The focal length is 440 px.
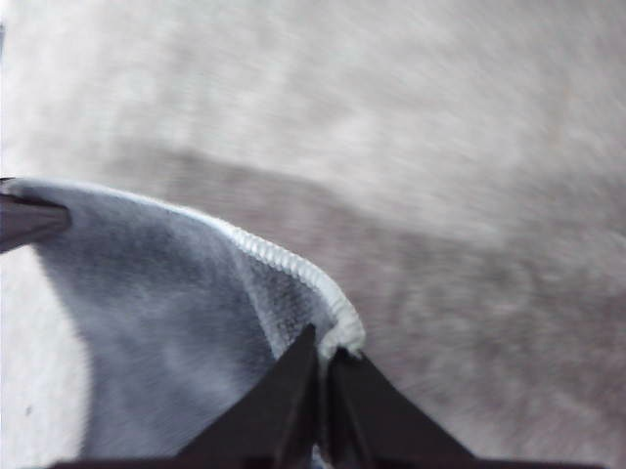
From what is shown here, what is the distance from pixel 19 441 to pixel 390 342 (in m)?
0.42

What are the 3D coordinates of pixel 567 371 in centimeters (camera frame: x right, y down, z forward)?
(5.9, 3.3, 10.6)

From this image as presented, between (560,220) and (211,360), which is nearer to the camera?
(560,220)

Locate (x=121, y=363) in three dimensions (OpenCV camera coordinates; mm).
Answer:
(-118, 77, 263)

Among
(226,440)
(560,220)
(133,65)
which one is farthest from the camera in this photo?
(133,65)

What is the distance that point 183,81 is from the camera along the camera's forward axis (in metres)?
0.26

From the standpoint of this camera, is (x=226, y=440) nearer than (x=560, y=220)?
Yes

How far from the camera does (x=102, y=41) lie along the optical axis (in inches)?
14.46

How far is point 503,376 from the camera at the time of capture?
116 mm

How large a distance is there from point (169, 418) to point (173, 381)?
19 millimetres

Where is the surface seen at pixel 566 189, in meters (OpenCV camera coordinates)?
(0.061, -0.011, 0.110)

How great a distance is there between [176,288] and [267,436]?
0.15 meters

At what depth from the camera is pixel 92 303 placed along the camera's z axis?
0.25m

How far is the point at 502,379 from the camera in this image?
0.380ft

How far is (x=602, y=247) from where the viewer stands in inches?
4.07

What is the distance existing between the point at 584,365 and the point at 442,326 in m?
0.04

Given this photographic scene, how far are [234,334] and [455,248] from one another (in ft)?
0.35

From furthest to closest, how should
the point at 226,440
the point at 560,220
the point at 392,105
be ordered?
the point at 392,105 > the point at 560,220 > the point at 226,440

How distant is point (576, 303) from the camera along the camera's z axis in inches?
4.17

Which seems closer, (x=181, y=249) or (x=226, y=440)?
(x=226, y=440)

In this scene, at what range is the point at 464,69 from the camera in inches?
5.22

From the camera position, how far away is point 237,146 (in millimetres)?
213

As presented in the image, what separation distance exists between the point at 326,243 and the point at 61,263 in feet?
0.54
